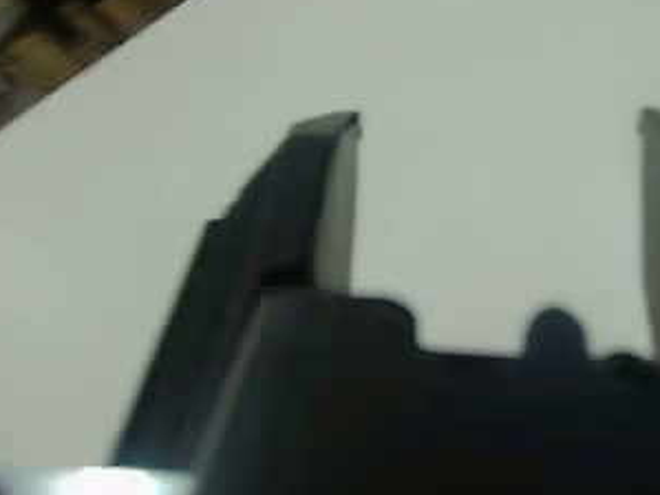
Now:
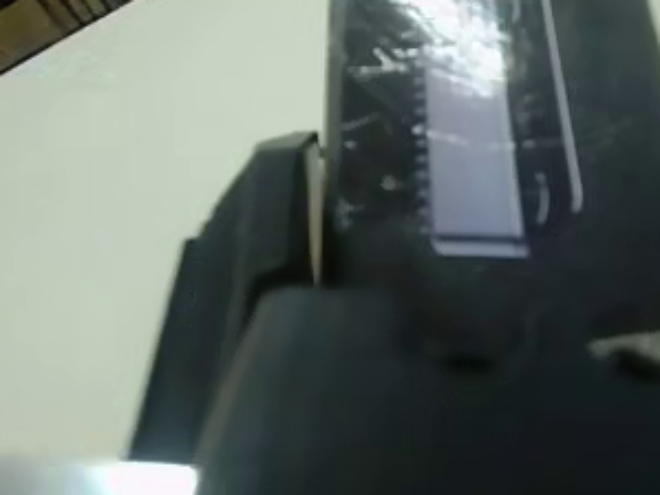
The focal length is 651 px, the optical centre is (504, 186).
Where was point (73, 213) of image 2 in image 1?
[260, 98]
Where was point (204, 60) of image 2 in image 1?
out of view
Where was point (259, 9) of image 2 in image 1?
out of view
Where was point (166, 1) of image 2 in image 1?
out of view
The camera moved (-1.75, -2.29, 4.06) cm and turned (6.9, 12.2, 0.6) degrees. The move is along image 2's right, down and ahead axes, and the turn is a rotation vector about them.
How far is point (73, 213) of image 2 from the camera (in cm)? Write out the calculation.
Same point in image 1: (260, 98)
Lens distortion: small
With the camera's turn undone = (260, 98) rotated by (-6.9, -12.2, -0.6) degrees = (88, 175)
Disparity in y = 175 - 213 = -38 px
Pixels from centre = 175 - 186 = -11 px
Depth = (focal length * move down - pixels from centre * move ahead) / disparity = (651 * (-2.29) - (-11) * 4.06) / (-38) = (-1490.79 - (-44.66)) / (-38) = -1446.13 / (-38) = 38.1 cm
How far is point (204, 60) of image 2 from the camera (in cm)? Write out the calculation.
Same point in image 1: out of view, so can't triangulate
Depth by eye: about 47.3 cm
